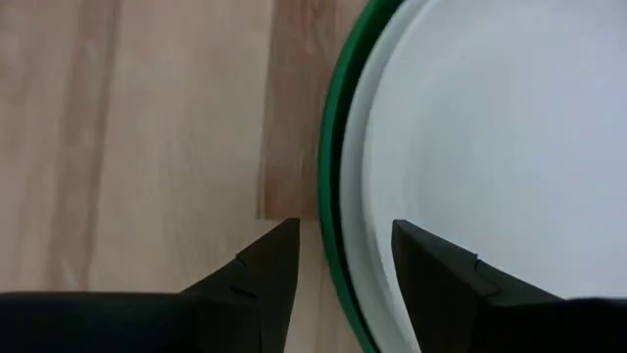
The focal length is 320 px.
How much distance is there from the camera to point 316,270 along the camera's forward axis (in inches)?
6.05

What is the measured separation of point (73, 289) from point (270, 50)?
14.1cm

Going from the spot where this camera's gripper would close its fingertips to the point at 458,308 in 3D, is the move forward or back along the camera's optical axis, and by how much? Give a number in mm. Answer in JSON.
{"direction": "back", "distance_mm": 45}

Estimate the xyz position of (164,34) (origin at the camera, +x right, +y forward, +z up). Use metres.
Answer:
(-0.071, 0.147, 0.067)

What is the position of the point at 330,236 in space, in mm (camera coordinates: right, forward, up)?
(5, 112, -20)

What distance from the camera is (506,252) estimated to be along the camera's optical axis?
5.25 inches

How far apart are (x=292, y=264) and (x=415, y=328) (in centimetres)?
3.8

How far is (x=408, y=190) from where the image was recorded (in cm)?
12.2

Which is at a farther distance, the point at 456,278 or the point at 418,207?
the point at 418,207

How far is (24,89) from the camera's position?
138 mm

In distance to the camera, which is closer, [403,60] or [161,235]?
[403,60]

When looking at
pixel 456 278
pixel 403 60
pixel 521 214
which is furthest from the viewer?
pixel 521 214

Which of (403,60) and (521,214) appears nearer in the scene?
(403,60)

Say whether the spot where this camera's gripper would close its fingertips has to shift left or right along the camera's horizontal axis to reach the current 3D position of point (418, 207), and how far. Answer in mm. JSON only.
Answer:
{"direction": "right", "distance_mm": 30}

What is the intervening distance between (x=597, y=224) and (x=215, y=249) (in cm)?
17.4

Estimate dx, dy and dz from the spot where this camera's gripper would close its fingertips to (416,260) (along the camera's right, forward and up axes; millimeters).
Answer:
(16, -27, -2)

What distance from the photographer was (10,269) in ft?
0.444

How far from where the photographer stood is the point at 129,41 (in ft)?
0.474

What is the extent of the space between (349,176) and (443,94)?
2.12 inches

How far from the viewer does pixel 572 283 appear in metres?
0.139

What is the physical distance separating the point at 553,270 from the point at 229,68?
0.564 ft

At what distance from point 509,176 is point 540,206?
0.020 meters

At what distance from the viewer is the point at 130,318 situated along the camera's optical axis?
35 millimetres

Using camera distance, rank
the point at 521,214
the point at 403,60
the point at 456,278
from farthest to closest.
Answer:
the point at 521,214 → the point at 403,60 → the point at 456,278

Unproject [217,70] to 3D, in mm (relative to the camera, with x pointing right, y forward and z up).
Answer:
(-47, 150, 52)

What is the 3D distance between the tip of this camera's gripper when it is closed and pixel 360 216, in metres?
0.008

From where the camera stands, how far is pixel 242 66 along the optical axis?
151 mm
